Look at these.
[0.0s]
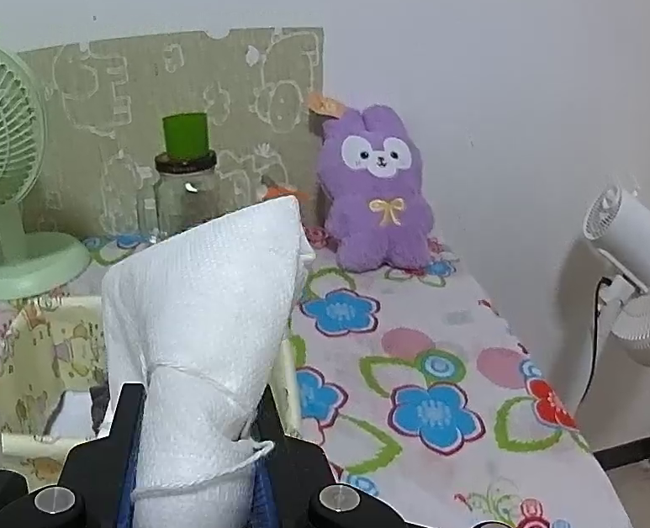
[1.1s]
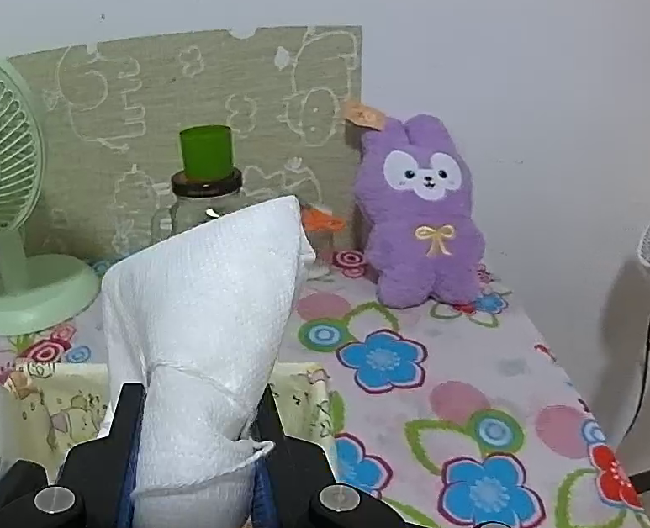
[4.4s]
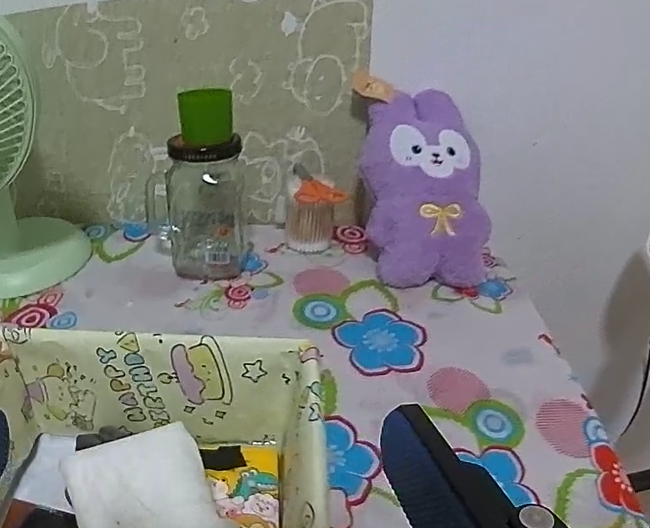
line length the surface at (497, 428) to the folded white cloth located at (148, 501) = 260mm
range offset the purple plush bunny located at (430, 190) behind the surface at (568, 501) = 212mm
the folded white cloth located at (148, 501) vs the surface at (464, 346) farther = the surface at (464, 346)
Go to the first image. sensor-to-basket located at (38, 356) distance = 336mm
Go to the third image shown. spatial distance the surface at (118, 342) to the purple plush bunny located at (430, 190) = 351mm
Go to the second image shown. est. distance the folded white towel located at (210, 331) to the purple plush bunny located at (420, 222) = 464mm
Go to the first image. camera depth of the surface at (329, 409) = 406mm
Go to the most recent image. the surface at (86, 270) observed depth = 517mm
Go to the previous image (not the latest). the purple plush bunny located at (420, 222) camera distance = 540mm
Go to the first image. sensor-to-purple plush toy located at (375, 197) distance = 615mm
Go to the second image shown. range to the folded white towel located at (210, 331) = 96mm
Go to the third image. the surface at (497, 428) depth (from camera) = 364mm
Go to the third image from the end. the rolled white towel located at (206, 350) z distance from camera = 93mm
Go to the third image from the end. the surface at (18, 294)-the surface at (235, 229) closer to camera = the surface at (235, 229)
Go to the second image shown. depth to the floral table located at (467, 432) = 385mm
